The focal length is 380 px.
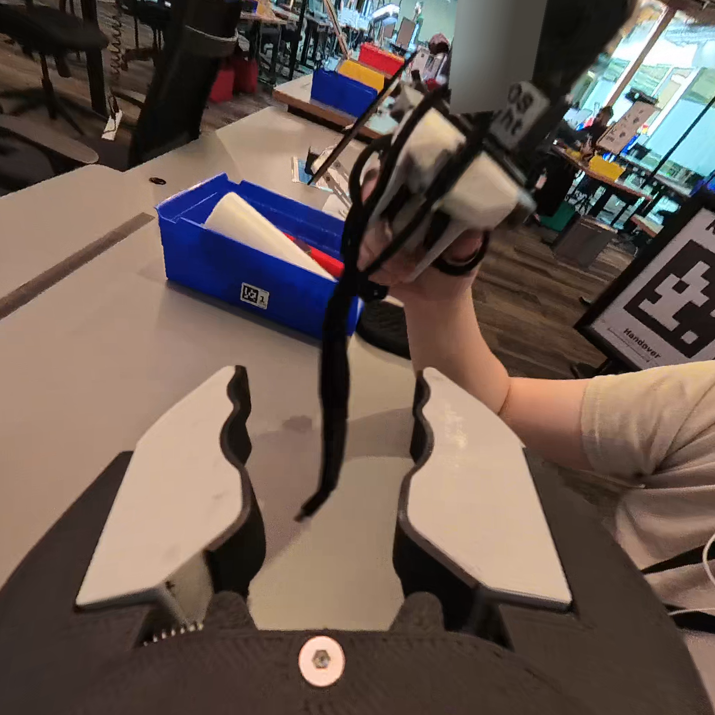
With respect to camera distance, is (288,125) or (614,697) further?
(288,125)

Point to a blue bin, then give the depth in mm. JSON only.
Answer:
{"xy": [223, 265], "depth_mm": 520}

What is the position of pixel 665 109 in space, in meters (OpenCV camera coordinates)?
(3.962, -3.156, 5.605)

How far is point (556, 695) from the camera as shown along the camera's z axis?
44 mm

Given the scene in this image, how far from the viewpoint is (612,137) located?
4280 millimetres

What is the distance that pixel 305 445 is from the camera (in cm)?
41.6

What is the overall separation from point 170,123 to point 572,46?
1.213 metres

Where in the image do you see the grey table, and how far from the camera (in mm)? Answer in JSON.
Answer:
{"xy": [26, 359], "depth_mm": 373}

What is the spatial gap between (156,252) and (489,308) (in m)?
2.401

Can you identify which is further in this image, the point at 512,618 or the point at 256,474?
the point at 256,474

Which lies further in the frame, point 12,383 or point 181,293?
point 181,293

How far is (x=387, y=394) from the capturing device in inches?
21.04

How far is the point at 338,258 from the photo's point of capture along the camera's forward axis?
0.704 m

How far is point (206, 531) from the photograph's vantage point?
0.066 metres

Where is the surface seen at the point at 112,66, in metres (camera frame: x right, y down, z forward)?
(-2.328, -2.706, 3.751)

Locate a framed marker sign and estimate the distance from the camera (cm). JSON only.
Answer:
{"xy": [691, 295], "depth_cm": 74.5}

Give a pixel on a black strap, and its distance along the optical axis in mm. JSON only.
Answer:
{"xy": [332, 433], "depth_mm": 261}

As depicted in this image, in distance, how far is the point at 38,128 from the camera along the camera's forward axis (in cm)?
95.4

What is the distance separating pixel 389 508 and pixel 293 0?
269.80 inches

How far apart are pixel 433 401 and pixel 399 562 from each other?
47mm

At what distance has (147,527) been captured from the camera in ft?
0.214
